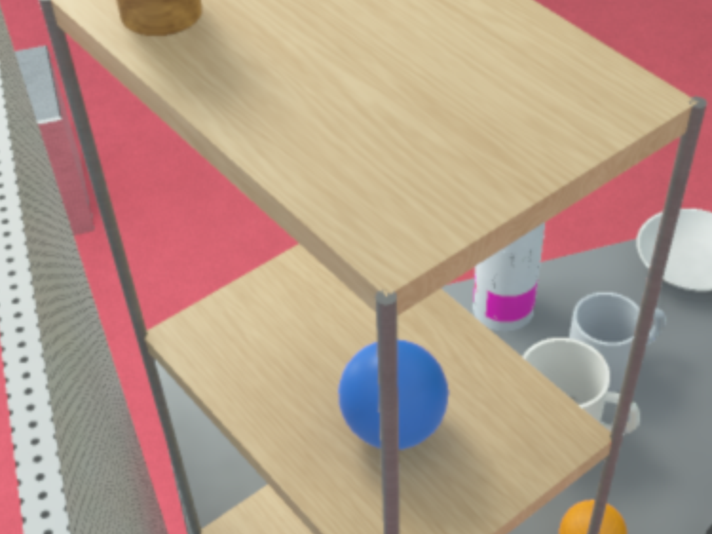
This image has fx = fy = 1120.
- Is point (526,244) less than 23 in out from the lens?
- nope
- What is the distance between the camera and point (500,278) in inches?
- Maybe 45.7 in.
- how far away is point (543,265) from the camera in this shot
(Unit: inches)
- Point (543,265) sits about 50.6 in away.
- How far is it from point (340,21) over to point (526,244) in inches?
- The distance is about 22.1 in.
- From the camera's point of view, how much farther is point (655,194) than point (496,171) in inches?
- That's about 78.6 in.
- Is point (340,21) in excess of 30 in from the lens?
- nope
